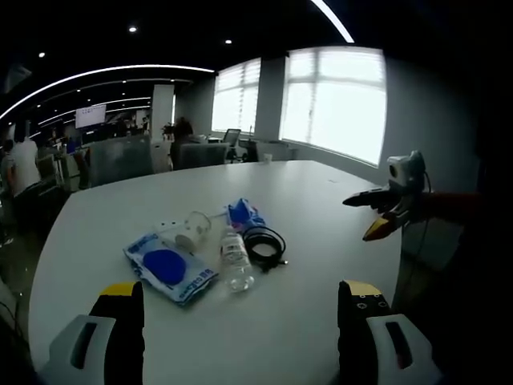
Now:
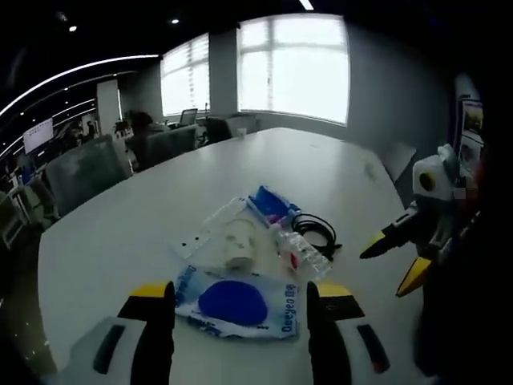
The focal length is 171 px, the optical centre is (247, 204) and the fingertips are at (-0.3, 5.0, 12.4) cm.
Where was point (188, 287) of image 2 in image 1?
[144, 244]
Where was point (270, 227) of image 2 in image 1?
[226, 228]
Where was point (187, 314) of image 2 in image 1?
[132, 258]
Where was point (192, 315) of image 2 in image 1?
[135, 260]
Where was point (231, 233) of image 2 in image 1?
[188, 219]
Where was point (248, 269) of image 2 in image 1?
[190, 250]
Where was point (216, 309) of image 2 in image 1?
[151, 263]
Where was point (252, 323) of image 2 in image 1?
[165, 281]
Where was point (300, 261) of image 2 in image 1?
[224, 253]
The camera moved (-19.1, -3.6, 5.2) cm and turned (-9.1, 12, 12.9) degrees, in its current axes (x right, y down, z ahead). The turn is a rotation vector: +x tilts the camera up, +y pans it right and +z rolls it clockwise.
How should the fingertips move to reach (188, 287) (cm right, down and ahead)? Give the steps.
Same point in image 1: (144, 244)
Lens distortion: too large to triangulate
Depth by eye ≈ 25.5 cm
Right of the camera ≈ -10.2 cm
Down from the camera ≈ 14.2 cm
Offset = (right, down, depth) − fingertips = (-10.2, 14.2, 25.5) − (-0.3, 5.0, 12.4) = (-9.9, 9.2, 13.1) cm
Would closing now pinch that exact spot? no
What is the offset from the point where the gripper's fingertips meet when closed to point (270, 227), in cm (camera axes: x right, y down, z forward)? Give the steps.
Same point in image 1: (226, 228)
Lens distortion: small
With the camera's turn undone = (226, 228) rotated by (9.1, -12, -12.9) degrees = (192, 210)
Parallax in x = 192 − 270 = -78 px
Pixels from centre = 192 − 247 = -55 px
Depth = (focal length × move right − pixels from centre × move ahead) / parallax = (171 × (-19.1) − (-55) × 5.2) / (-78) = (-3266.1 − (-286)) / (-78) = -2980.1 / (-78) = 38.2 cm
Right of the camera = (x − centre x) × depth / focal length = (270 − 247) × 38.2 / 171 = 5.1 cm
Down from the camera = (y − centre y) × depth / focal length = (227 − 204) × 38.2 / 171 = 5.1 cm
Offset = (right, down, depth) − fingertips = (5.1, 5.1, 38.2) − (-0.3, 5.0, 12.4) = (5.4, 0.1, 25.8) cm
Would closing now pinch that exact spot? no
